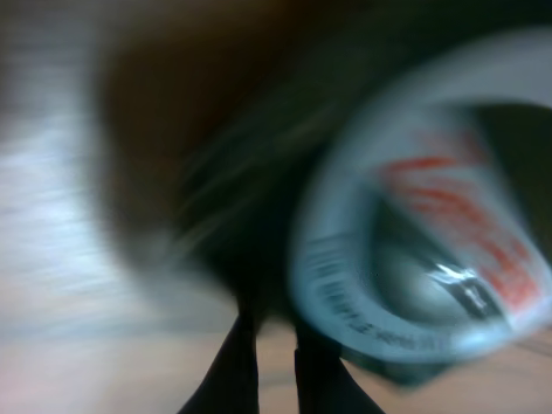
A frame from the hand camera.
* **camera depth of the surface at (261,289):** 0.09 m
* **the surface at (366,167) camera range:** 0.07 m
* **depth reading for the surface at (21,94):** 0.06 m
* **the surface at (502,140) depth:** 0.07 m
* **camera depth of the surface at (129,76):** 0.06 m
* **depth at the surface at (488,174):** 0.08 m
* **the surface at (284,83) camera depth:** 0.06 m
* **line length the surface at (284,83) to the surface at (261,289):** 0.05 m
